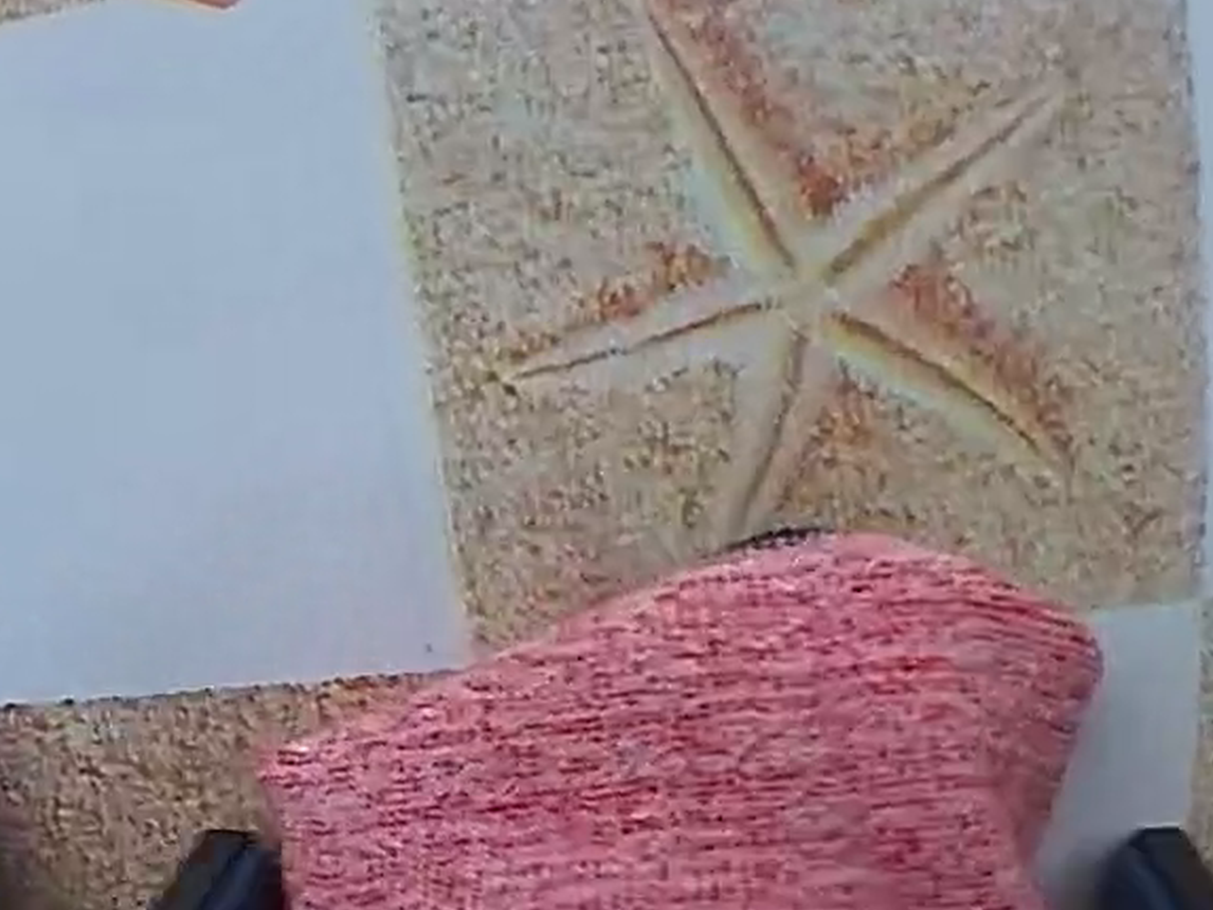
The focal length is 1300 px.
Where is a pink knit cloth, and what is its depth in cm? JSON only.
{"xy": [775, 773], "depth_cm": 9.2}
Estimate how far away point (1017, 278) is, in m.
0.102
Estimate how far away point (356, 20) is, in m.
0.096
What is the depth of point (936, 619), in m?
0.097
